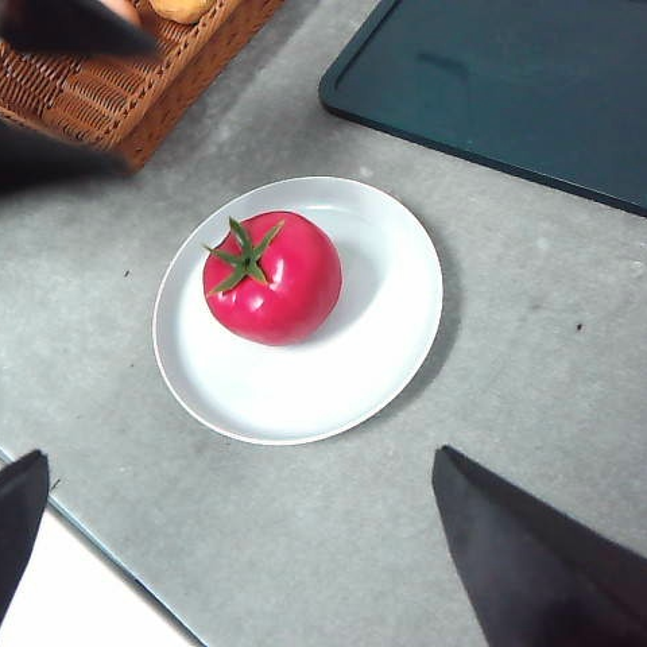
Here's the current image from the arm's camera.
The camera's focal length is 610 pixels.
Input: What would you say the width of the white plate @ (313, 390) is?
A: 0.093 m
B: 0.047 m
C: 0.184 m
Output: C: 0.184 m
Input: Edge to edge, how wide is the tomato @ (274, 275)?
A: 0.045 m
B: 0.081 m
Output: B: 0.081 m
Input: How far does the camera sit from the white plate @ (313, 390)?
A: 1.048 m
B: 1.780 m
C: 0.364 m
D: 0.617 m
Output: C: 0.364 m
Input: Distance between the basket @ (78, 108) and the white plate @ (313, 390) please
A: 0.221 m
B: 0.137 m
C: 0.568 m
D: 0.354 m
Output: D: 0.354 m
